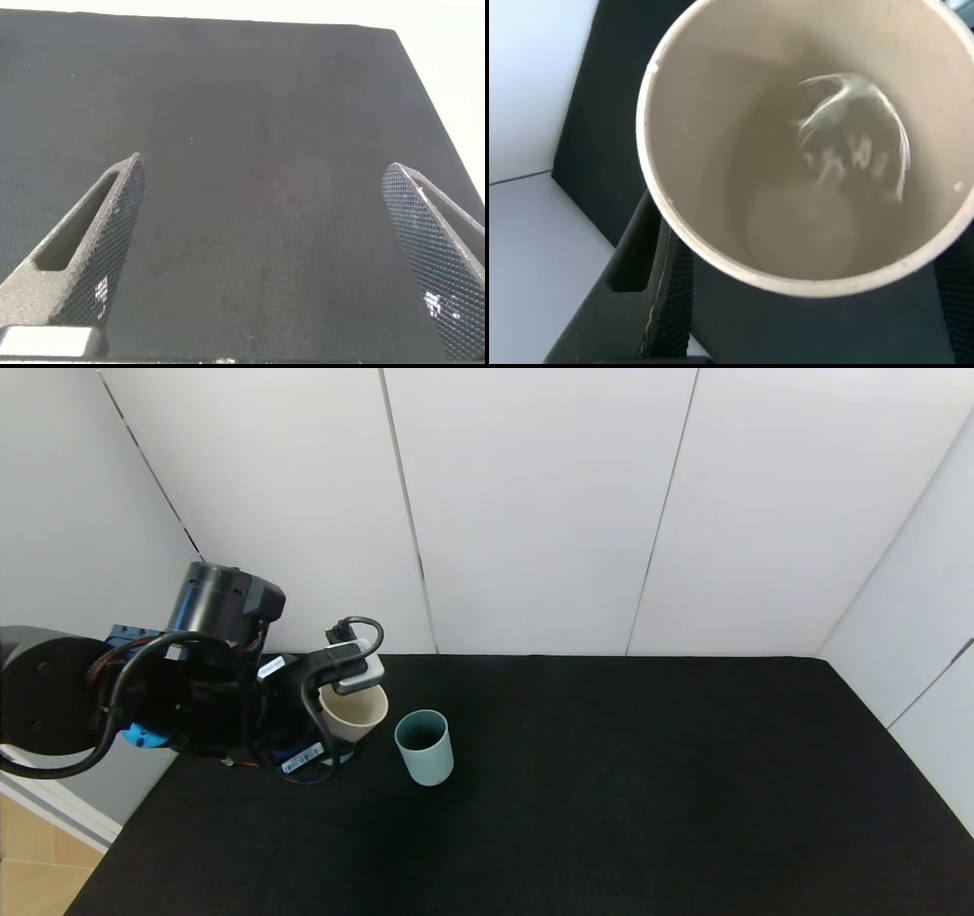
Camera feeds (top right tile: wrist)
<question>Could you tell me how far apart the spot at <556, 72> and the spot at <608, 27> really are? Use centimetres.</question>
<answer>About 8.4cm</answer>
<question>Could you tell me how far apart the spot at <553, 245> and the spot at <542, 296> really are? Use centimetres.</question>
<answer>About 6.8cm</answer>
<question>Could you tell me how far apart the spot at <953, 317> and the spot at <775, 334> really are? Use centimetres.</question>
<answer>About 31.3cm</answer>
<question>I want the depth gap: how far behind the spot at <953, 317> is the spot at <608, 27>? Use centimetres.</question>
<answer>About 32.4cm</answer>
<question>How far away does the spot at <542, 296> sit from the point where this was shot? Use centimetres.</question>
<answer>About 43.3cm</answer>
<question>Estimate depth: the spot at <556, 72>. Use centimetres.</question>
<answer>About 44.6cm</answer>
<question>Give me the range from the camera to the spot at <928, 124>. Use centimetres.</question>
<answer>About 9.8cm</answer>
